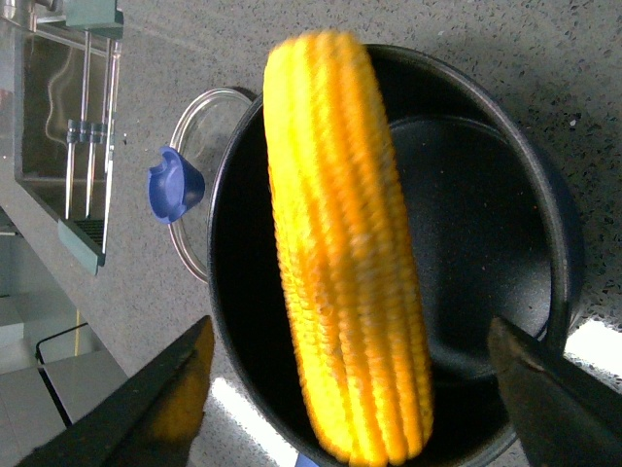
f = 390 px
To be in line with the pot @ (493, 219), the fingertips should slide 7.9 cm right.
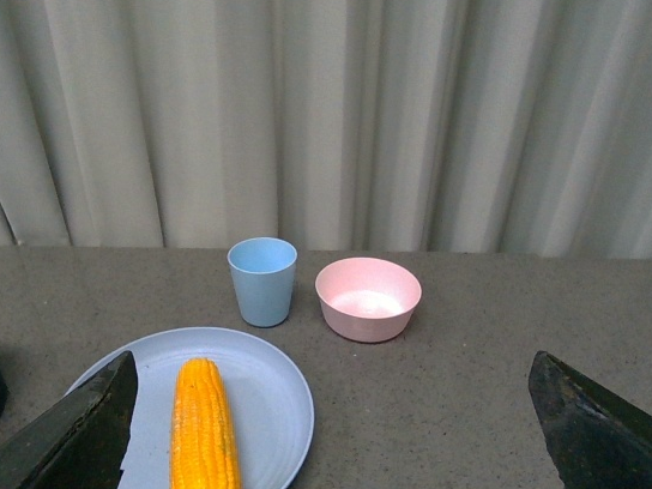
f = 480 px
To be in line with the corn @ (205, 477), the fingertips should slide 6.4 cm left.
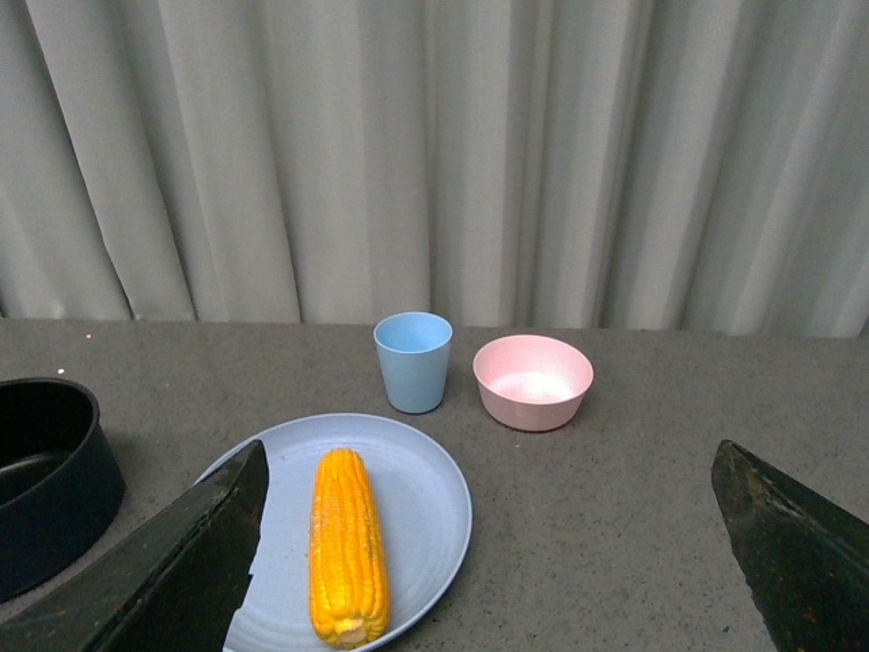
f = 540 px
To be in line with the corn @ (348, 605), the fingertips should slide 6.0 cm left.
